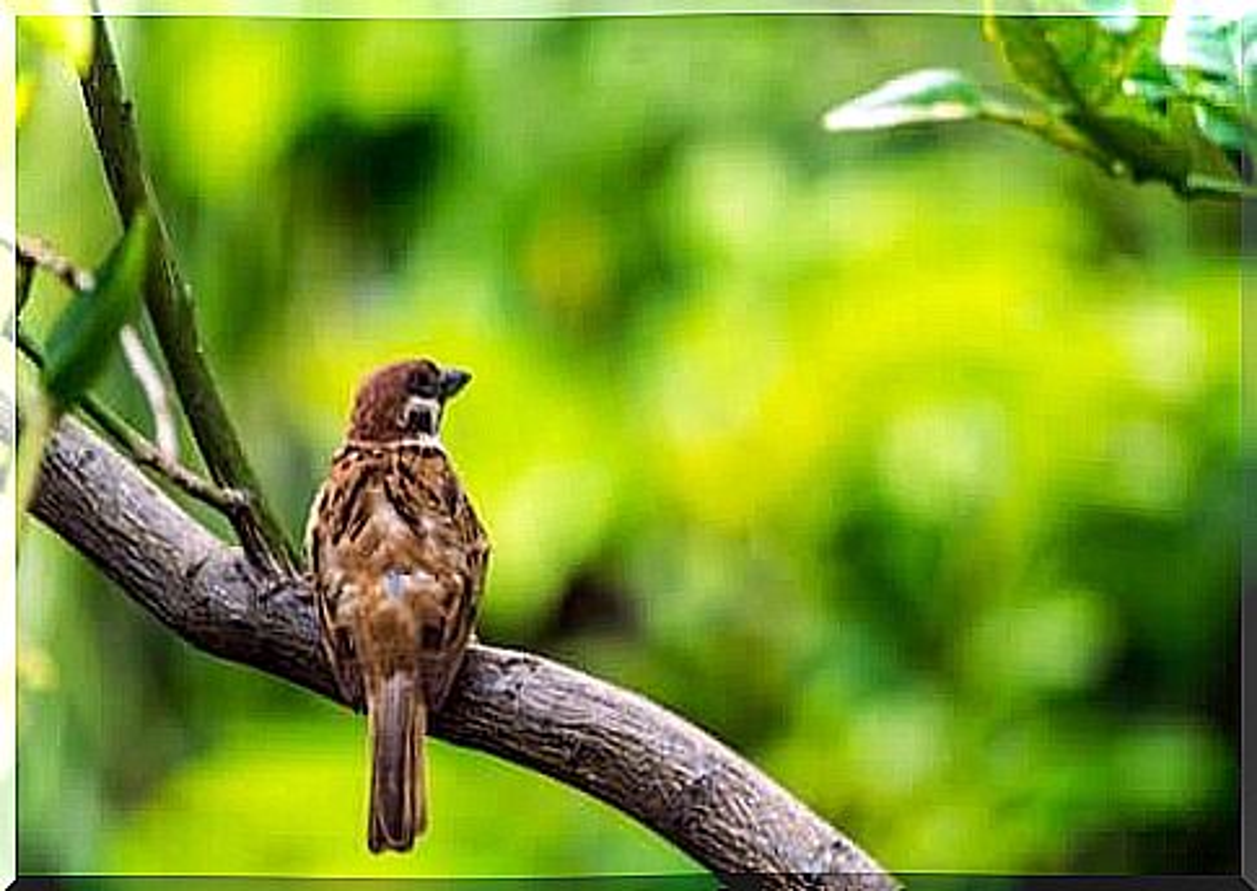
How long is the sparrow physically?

14.8 centimetres

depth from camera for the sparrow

106.3 centimetres

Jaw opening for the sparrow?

5.2 centimetres

